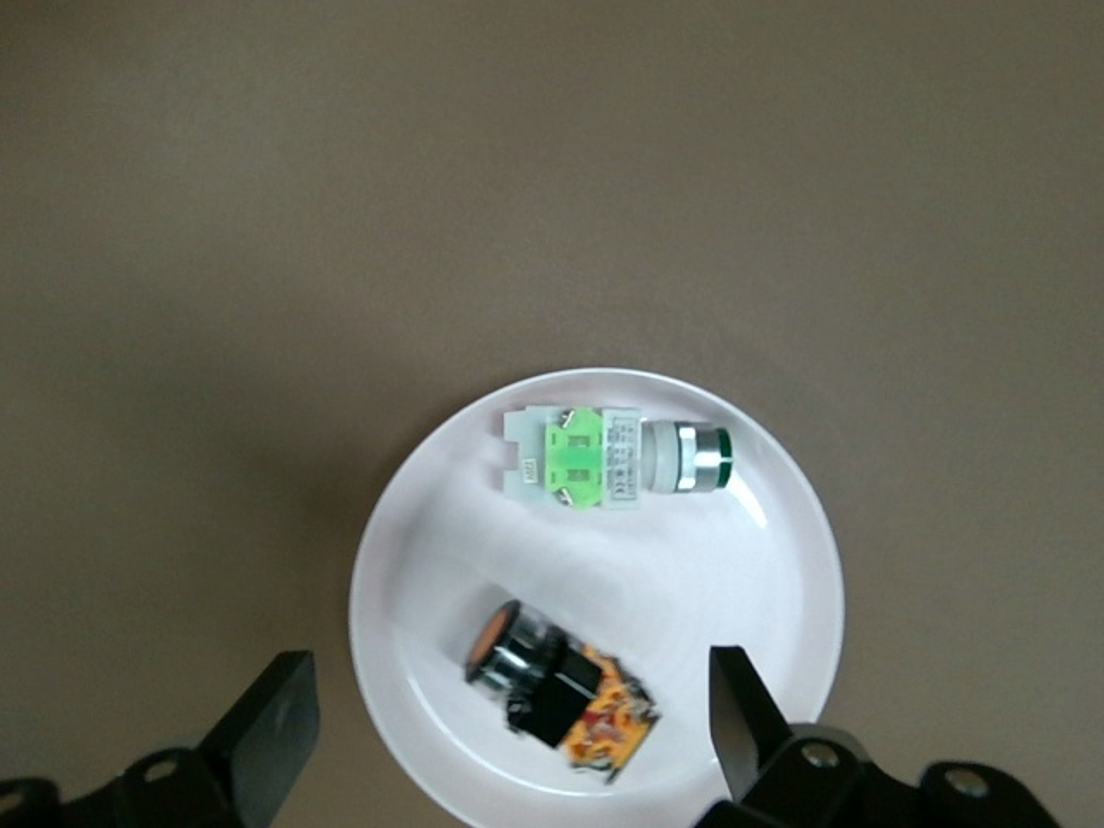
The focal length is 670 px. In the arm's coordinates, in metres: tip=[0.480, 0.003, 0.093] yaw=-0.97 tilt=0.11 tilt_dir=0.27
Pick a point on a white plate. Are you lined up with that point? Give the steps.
White plate: at (677, 577)
Going straight down, the gripper lands at: (517, 566)
Offset right in the picture ≈ 0.063 m
Offset up in the picture ≈ -0.006 m
Picture right, in the arm's axes = (cos(yaw), sin(yaw)) = (cos(-0.97), sin(-0.97)) = (0.565, -0.825)
Picture up, in the arm's axes = (-sin(yaw), cos(yaw)) = (0.825, 0.565)
Move = offset right · picture right + offset up · picture up = 0.063 · (0.565, -0.825) + (-0.006) · (0.825, 0.565) = (0.031, -0.055) m
New position = tip + move = (0.480, 0.003) + (0.031, -0.055) = (0.511, -0.052) m
Distance to move = √(0.031² + (-0.055)²) = 0.063 m
Lined up (within 0.02 m)? 0.063 ≥ 0.02, so no
